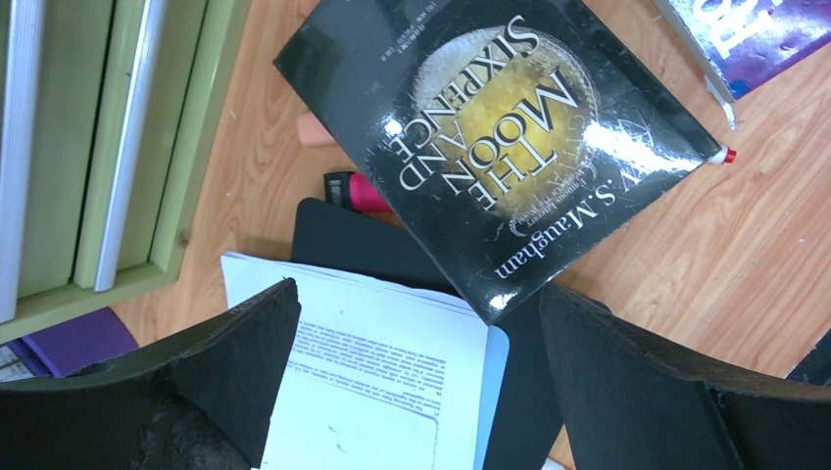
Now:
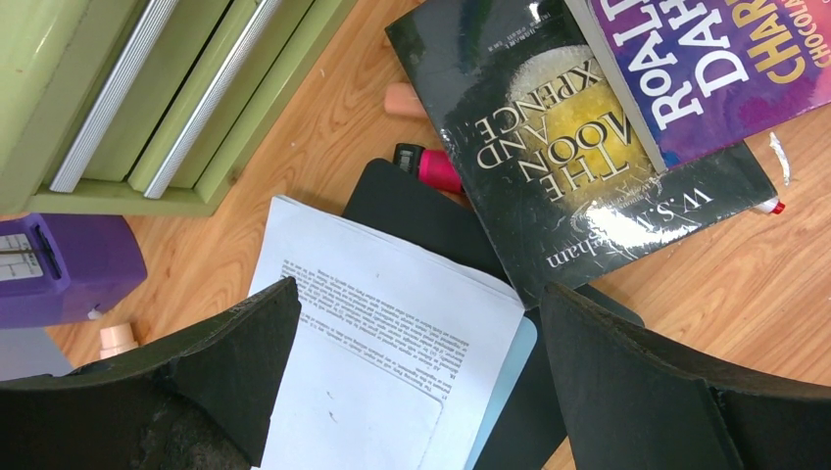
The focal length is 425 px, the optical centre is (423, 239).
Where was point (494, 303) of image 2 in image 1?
[458, 319]
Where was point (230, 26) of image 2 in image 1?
[112, 106]
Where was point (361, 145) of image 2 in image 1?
[292, 181]
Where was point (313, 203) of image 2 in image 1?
[262, 250]
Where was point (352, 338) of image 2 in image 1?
[336, 374]
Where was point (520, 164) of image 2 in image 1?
[444, 177]
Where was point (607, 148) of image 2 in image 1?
[529, 140]
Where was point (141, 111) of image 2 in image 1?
[55, 217]
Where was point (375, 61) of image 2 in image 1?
[280, 90]
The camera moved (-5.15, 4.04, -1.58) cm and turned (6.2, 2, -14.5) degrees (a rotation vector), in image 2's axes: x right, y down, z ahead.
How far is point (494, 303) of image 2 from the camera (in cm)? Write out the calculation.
In image 1: (458, 319)
Lens distortion: small
Without the rotation = (458, 319) rotated by (-6.2, -2, 14.5) degrees = (416, 372)
Parallax in x = 416 - 494 = -78 px
Pixels from centre = 416 - 423 = -7 px
Depth = (focal length * move right - pixels from centre * move ahead) / parallax = (425 * (-5.15) - (-7) * (-1.58)) / (-78) = (-2188.75 - 11.06) / (-78) = -2199.81 / (-78) = 28.2 cm
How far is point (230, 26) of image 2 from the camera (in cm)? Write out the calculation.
In image 1: (112, 106)
Lens distortion: small
Without the rotation = (112, 106) rotated by (-6.2, -2, 14.5) degrees = (138, 78)
Parallax in x = 138 - 230 = -92 px
Pixels from centre = 138 - 423 = -285 px
Depth = (focal length * move right - pixels from centre * move ahead) / parallax = (425 * (-5.15) - (-285) * (-1.58)) / (-92) = (-2188.75 - 450.3) / (-92) = -2639.05 / (-92) = 28.7 cm
